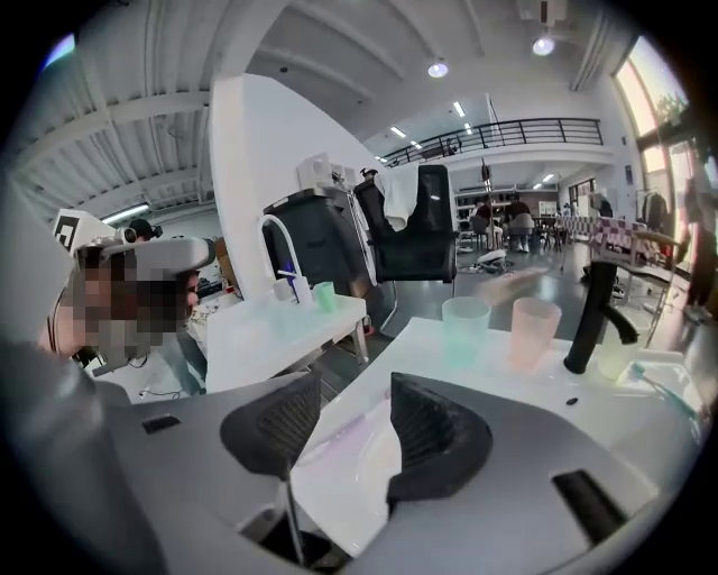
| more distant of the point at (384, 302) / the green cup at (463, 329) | the point at (384, 302) |
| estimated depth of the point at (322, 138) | 2.10 m |
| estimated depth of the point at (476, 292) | 1.49 m |
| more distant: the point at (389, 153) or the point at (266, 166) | the point at (389, 153) |
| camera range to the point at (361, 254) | 1.20 m |
